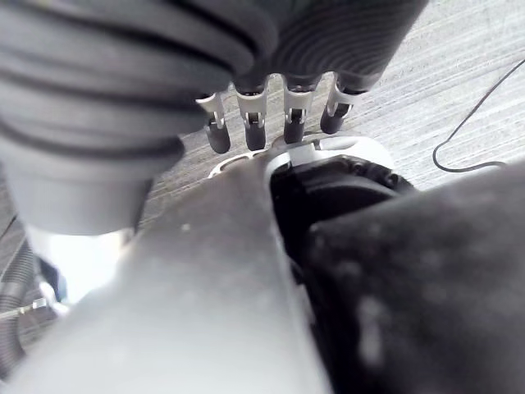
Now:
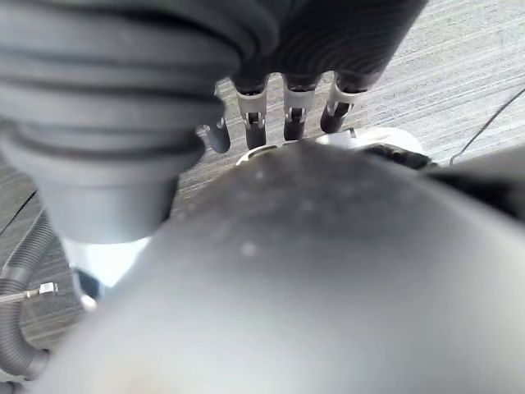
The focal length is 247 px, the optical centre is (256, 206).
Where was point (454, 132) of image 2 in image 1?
[443, 118]
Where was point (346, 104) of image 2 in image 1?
on the gripper
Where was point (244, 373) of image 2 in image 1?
out of view
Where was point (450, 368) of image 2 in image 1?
out of view
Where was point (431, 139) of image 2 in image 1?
[419, 126]
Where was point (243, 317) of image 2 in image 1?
out of view
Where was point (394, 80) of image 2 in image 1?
hidden
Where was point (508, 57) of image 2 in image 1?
[495, 36]
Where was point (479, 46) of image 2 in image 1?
[465, 27]
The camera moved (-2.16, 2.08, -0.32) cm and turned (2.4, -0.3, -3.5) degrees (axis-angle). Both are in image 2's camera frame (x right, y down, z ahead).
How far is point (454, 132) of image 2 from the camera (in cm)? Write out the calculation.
In image 1: (443, 118)
Lens distortion: small
With the camera's turn undone = (443, 118) rotated by (-2.4, 0.3, 3.5) degrees = (447, 141)
Disparity in y = 141 - 132 = 9 px, too small to triangulate
Depth by eye ≈ 61.0 cm
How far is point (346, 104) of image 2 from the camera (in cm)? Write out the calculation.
In image 1: it moves with the camera, so can't triangulate
Depth by eye ≈ 17.2 cm
